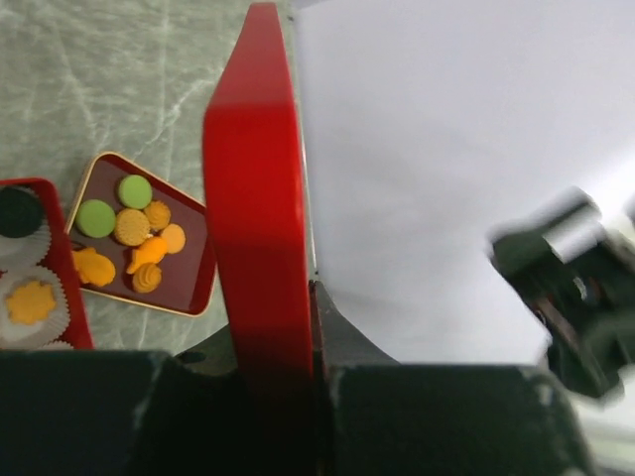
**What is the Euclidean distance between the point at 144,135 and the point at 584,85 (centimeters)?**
about 74.9 cm

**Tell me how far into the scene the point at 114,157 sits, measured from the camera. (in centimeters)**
about 47.0 cm

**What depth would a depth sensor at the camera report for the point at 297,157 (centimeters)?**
about 5.3 cm

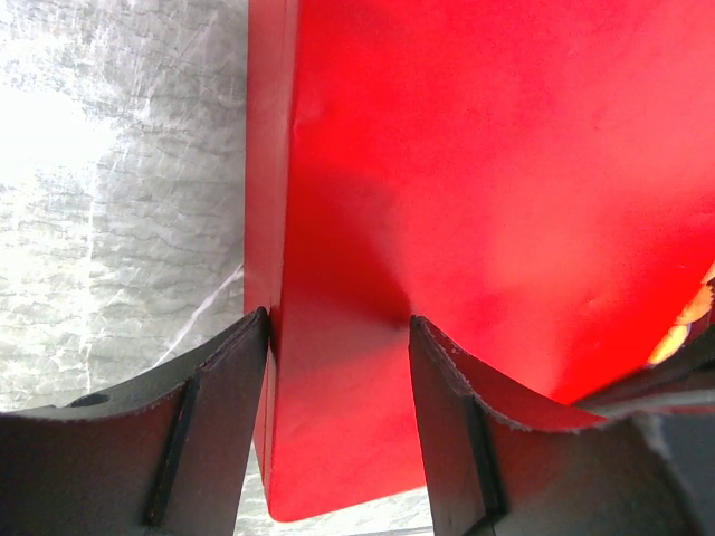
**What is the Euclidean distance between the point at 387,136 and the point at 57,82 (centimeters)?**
about 10.8 cm

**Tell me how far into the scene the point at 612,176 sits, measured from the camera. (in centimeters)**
about 15.1 cm

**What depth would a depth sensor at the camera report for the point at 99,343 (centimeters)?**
about 19.0 cm

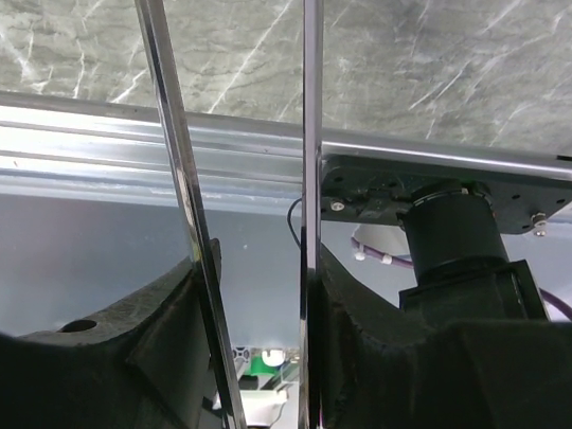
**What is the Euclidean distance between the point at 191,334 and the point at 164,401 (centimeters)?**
about 2.2 cm

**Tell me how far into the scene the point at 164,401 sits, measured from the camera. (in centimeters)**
about 8.0 cm

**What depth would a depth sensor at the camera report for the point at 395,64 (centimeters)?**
about 21.8 cm

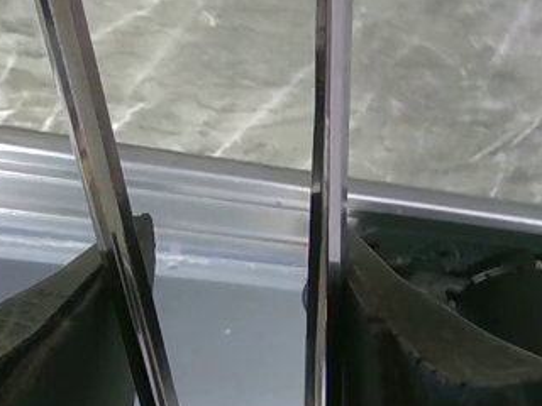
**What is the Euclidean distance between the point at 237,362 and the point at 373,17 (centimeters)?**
about 29.3 cm

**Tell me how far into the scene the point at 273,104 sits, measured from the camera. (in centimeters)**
about 27.4 cm

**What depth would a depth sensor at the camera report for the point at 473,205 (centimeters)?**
about 33.8 cm

